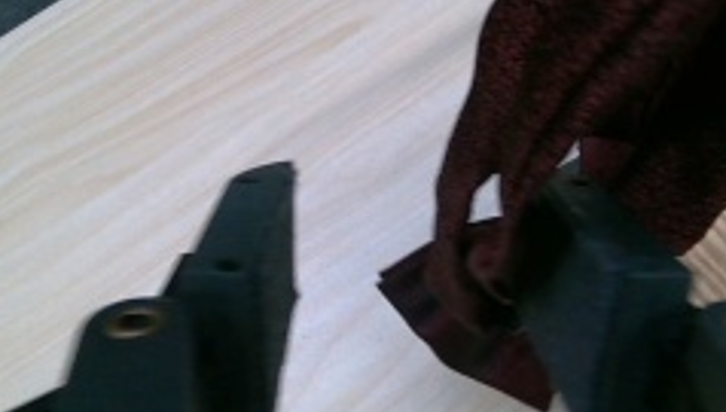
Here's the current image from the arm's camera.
Check whether the distance from the camera to the surface at (x=80, y=294) is below 10 cm. Write 1 for yes and 0 for no.
0

Given 9 cm, is the surface at (x=175, y=346) nearer the camera than that? Write 1 for yes and 0 for no.
1

Depth estimate for the surface at (x=59, y=102), please.
Around 31.8 cm.

Find the depth of the surface at (x=391, y=373).
Around 23.8 cm.

If I'm looking through this camera, how far away is the surface at (x=349, y=401)?
Around 23.7 cm.

